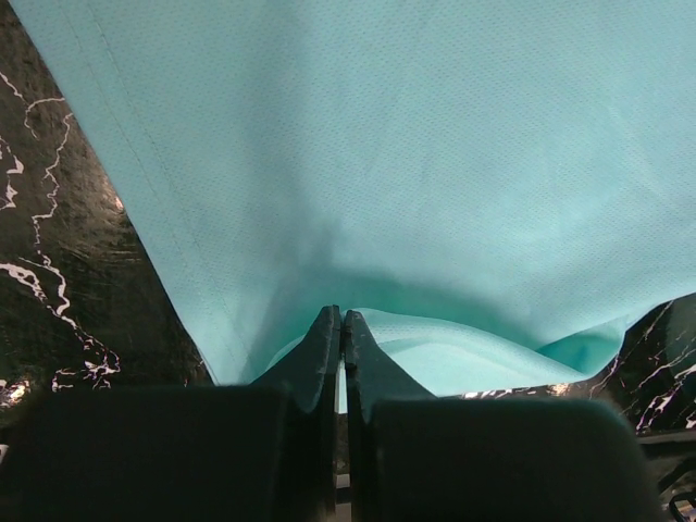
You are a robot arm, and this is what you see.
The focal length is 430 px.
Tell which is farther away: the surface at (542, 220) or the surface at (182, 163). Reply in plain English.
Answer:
The surface at (542, 220).
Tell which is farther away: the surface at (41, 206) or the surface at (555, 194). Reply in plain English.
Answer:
The surface at (555, 194).
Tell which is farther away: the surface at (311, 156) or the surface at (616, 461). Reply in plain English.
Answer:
The surface at (311, 156).
